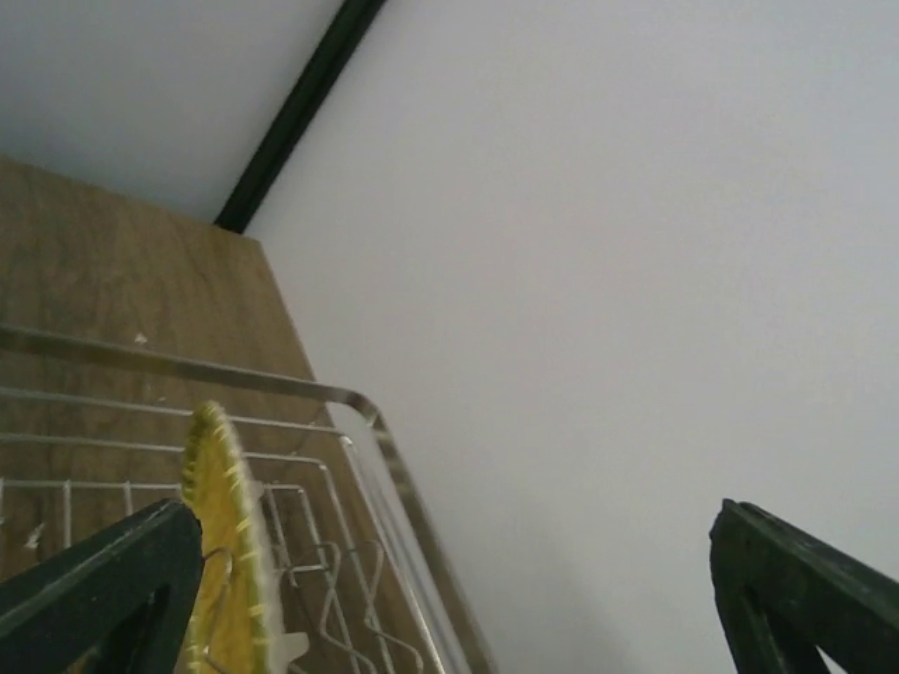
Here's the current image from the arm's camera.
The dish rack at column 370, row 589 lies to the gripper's left.
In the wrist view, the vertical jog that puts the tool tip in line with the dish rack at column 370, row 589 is 26 cm down.
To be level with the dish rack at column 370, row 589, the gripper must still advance 21 cm.
